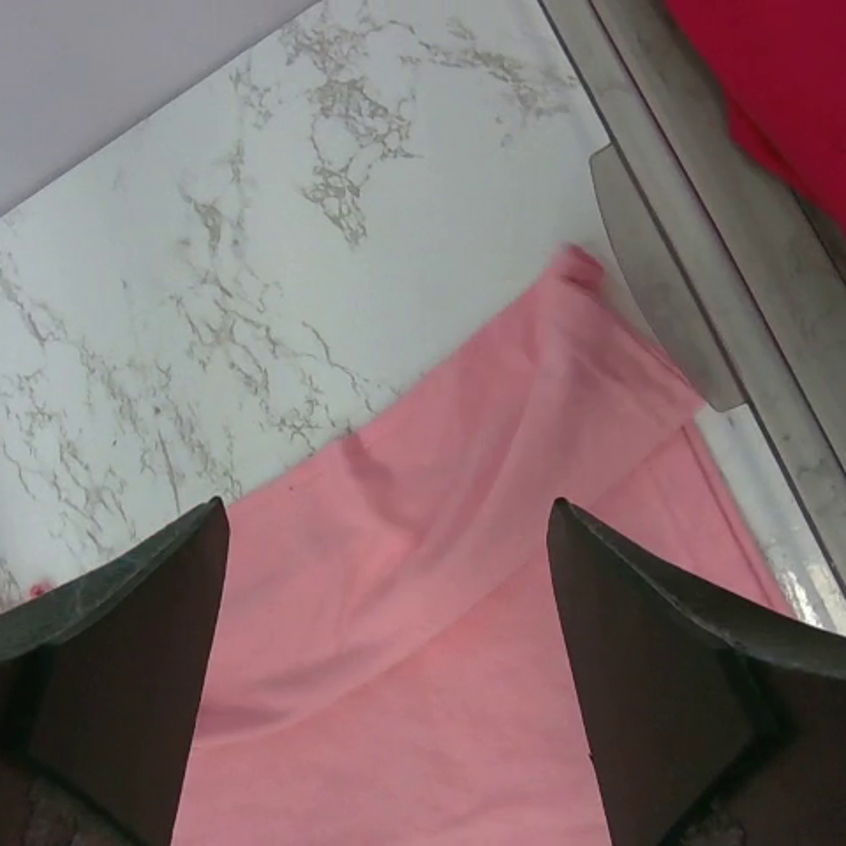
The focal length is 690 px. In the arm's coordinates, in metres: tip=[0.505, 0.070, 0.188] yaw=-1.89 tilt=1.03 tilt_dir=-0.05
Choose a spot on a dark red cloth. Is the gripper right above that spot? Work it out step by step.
Dark red cloth: at (843, 89)
Spot straight below the gripper: (548, 510)
Offset right in the picture ≈ 0.115 m
Offset up in the picture ≈ 0.145 m
Picture right, in the arm's axes = (cos(yaw), sin(yaw)) = (cos(-1.89), sin(-1.89)) = (-0.314, -0.949)
Picture up, in the arm's axes = (-sin(yaw), cos(yaw)) = (0.949, -0.314)
Move = offset right × picture right + offset up × picture up = 0.115 × (-0.314, -0.949) + 0.145 × (0.949, -0.314) = (0.101, -0.155) m
Target = tip + move = (0.505, 0.070) + (0.101, -0.155) = (0.606, -0.085) m
Length of the move = √(0.101² + (-0.155)²) = 0.185 m
Lined up (within 0.02 m)? 0.185 ≥ 0.02, so no
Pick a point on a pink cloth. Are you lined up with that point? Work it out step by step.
Pink cloth: at (388, 697)
Spot straight below the gripper: (548, 510)
Offset right in the picture ≈ -0.080 m
Offset up in the picture ≈ -0.090 m
Picture right, in the arm's axes = (cos(yaw), sin(yaw)) = (cos(-1.89), sin(-1.89)) = (-0.314, -0.949)
Picture up, in the arm's axes = (-sin(yaw), cos(yaw)) = (0.949, -0.314)
Move = offset right × picture right + offset up × picture up = -0.080 × (-0.314, -0.949) + (-0.090) × (0.949, -0.314) = (-0.060, 0.104) m
Target = tip + move = (0.505, 0.070) + (-0.060, 0.104) = (0.445, 0.174) m
Length of the move = √((-0.060)² + 0.104²) = 0.120 m
Lined up (within 0.02 m)? 0.120 ≥ 0.02, so no
